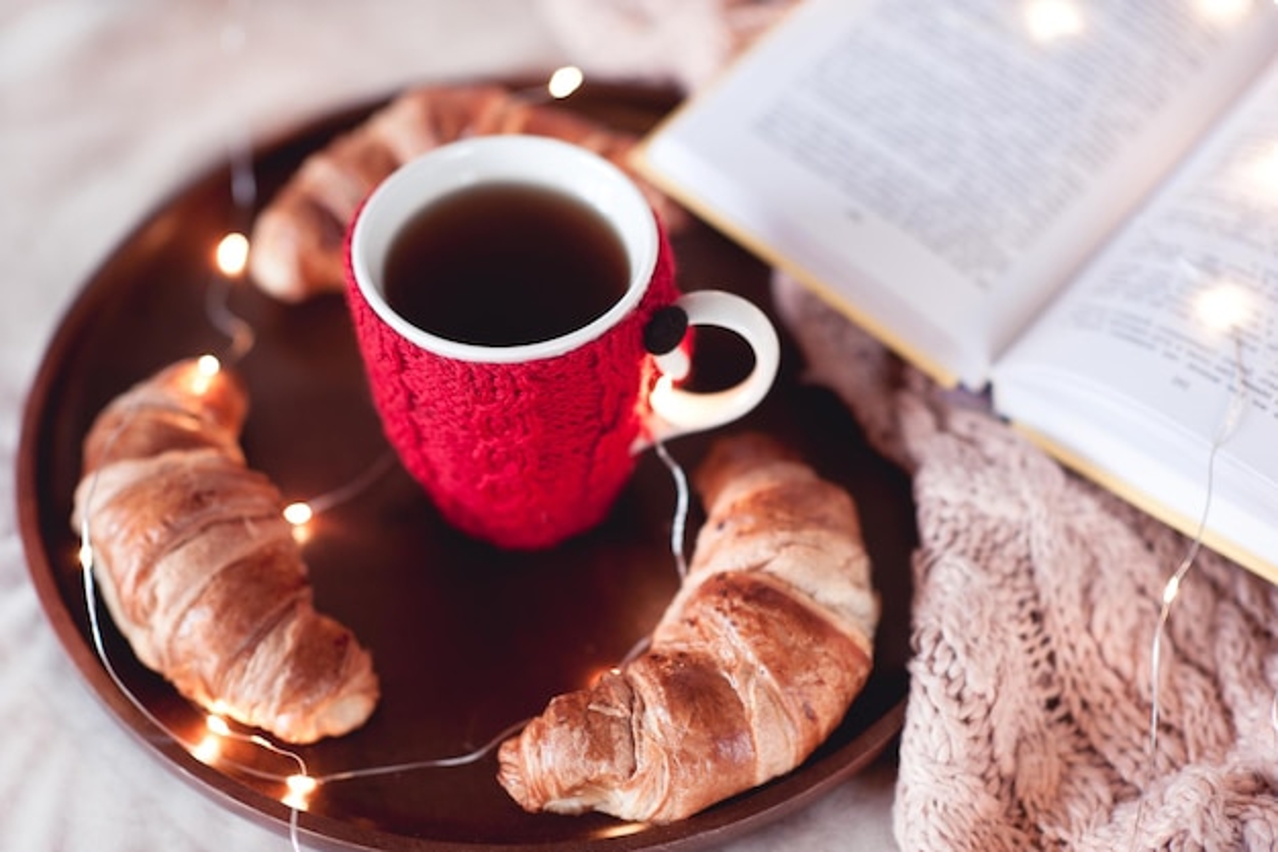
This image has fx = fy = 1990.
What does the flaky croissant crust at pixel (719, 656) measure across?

5.1 centimetres

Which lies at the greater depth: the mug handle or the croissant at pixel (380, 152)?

the croissant

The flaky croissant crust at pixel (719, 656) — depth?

50.9 centimetres

